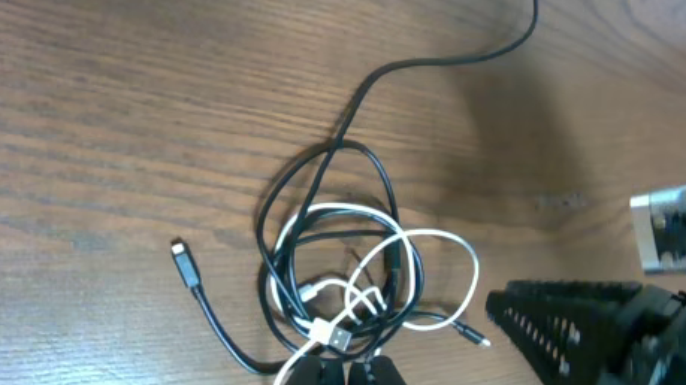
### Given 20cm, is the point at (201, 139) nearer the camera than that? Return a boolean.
false

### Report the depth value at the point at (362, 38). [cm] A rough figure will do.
around 37cm

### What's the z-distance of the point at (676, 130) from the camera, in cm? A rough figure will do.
around 61cm

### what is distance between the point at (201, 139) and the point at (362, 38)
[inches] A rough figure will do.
around 6in

